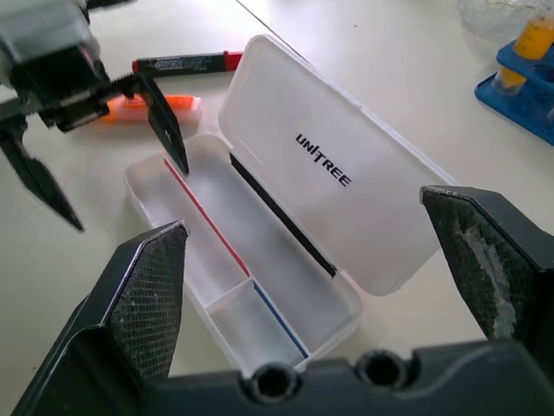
The range from the camera to the orange marker near <180, 103> is 328 mm.
Weighing the red marker near <187, 64> against pixel <291, 219> for camera distance, the nearer is pixel <291, 219>.
The distance from the camera to pixel <2, 270> is 239 mm.
The camera depth at pixel <111, 328> is 60 mm.
The vector from the red marker near <187, 64> to the orange marker near <180, 103> has a length of 63 mm.
In this image, the depth of pixel <286, 5> is roughly 470 mm.
Between pixel <135, 267> and pixel <86, 77>, the lens is nearest to pixel <135, 267>.
Between pixel <286, 5> and pixel <291, 219>, the distance is 344 mm.
